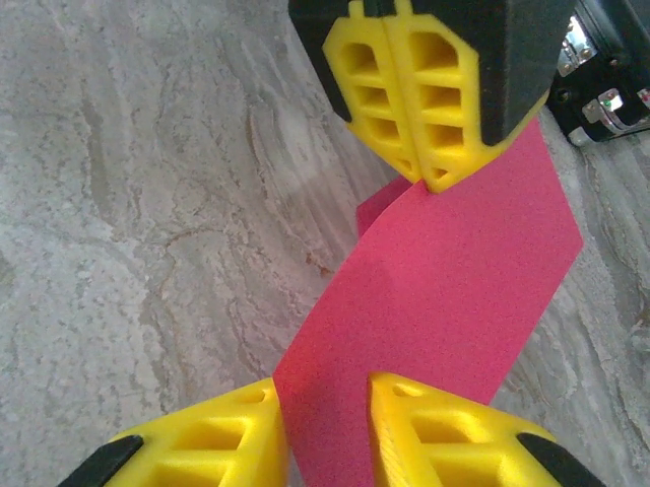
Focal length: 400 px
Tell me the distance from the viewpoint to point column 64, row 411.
106 mm
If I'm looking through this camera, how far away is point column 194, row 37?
167 mm
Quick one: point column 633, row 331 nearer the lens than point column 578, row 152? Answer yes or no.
Yes
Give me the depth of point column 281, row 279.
148 mm
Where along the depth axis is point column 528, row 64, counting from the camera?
83 mm
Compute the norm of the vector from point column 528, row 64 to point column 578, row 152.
251 mm
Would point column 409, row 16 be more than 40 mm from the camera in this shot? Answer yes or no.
Yes
